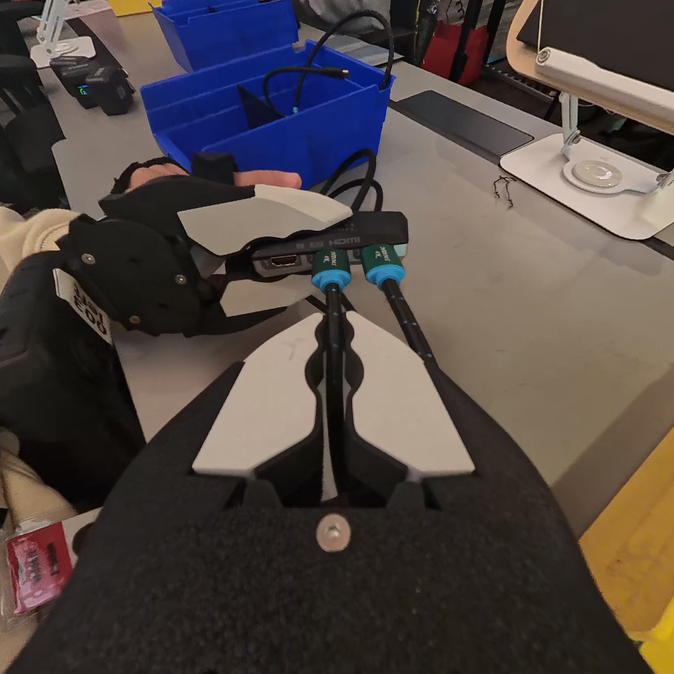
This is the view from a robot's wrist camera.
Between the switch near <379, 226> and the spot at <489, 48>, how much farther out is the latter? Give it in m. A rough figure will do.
1.95 meters
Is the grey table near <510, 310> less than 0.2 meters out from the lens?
No
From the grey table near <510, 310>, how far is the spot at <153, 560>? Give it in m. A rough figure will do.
0.35 meters
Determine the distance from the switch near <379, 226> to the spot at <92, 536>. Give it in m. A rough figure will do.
0.16 meters
